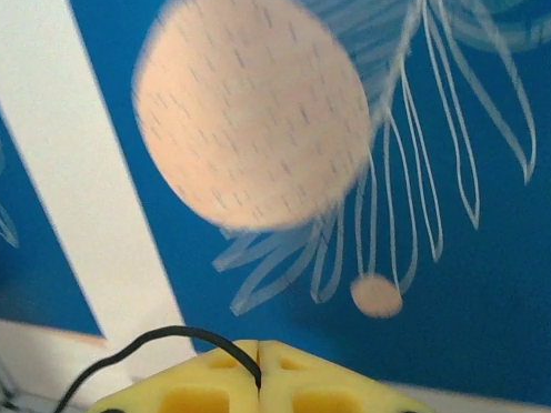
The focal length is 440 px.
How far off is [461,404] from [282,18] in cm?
30.5

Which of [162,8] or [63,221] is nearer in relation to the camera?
[162,8]

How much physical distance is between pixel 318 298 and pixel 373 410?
0.28 meters

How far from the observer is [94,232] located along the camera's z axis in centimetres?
40.5

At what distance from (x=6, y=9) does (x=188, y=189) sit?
19.8 centimetres

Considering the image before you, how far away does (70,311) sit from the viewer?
485mm

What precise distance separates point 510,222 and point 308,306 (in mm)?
158

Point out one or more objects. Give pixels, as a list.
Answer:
- black cable (177, 331)

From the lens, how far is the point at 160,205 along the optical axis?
0.36 meters

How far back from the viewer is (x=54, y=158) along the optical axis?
0.38 meters

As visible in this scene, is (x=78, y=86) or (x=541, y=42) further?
(x=78, y=86)

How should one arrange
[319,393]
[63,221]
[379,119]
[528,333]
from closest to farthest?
[319,393]
[379,119]
[528,333]
[63,221]

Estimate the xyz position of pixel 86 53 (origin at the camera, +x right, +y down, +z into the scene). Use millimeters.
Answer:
(-140, -113, 315)

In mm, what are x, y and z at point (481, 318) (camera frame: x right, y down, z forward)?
(137, 74, 296)

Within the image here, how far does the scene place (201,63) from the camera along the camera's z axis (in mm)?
285

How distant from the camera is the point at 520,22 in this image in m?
0.21

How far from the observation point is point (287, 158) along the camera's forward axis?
294mm

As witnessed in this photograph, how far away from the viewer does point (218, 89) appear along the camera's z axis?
0.29 m
